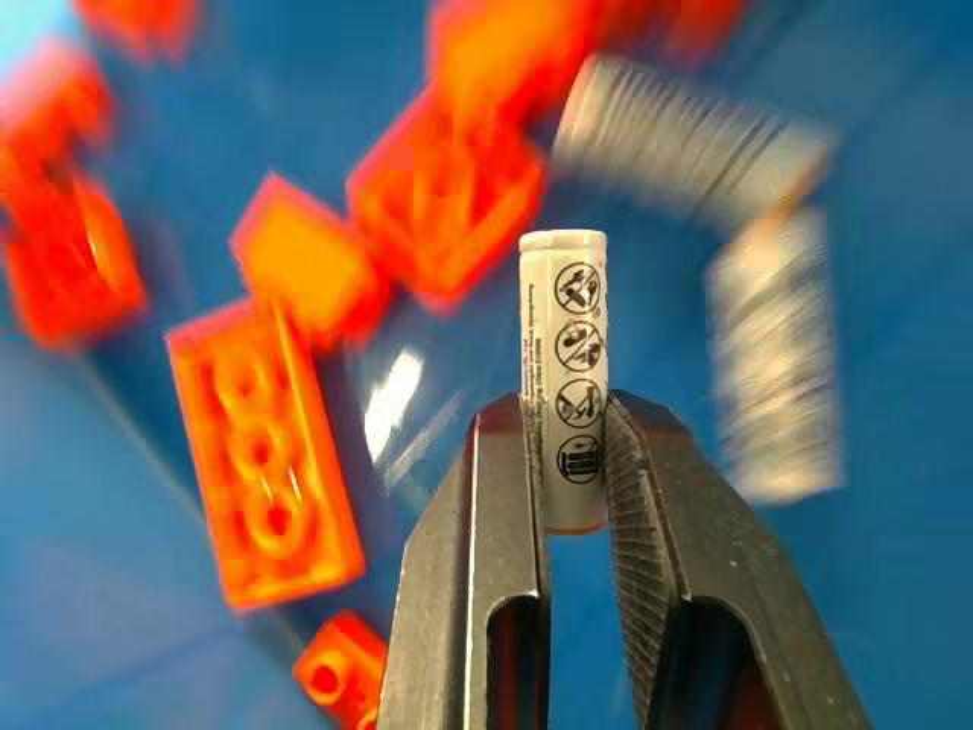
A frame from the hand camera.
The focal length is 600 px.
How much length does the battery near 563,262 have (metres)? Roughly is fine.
0.05
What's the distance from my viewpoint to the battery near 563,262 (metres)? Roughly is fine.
0.09
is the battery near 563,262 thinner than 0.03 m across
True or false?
true
